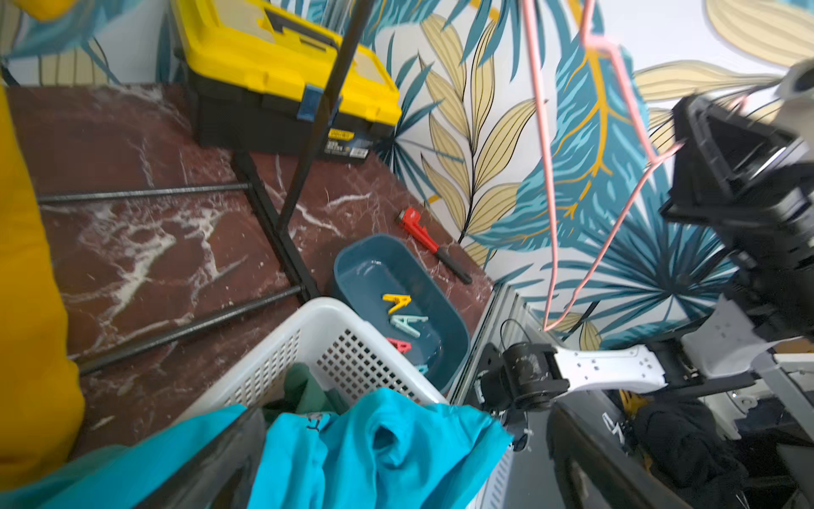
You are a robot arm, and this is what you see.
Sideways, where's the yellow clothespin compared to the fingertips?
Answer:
Left: 1.1 centimeters
